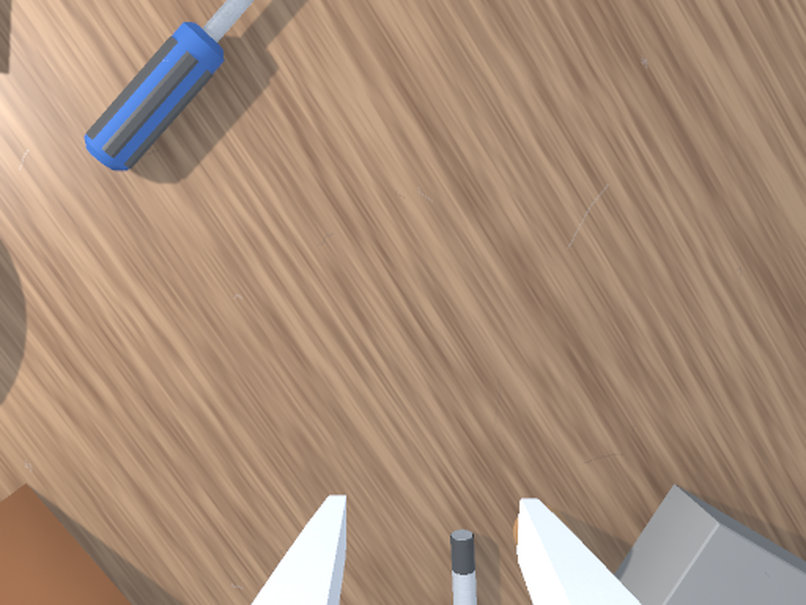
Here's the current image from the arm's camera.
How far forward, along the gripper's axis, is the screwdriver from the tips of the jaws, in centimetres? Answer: 11.4 cm
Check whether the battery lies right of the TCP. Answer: Yep
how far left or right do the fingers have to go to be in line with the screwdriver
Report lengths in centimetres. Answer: 9.6 cm to the left
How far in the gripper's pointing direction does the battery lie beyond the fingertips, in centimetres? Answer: 12.6 cm
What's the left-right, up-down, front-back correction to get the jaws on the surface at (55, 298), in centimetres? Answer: 15.1 cm to the left, 3.5 cm up, 13.3 cm forward
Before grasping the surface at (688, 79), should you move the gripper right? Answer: Yep
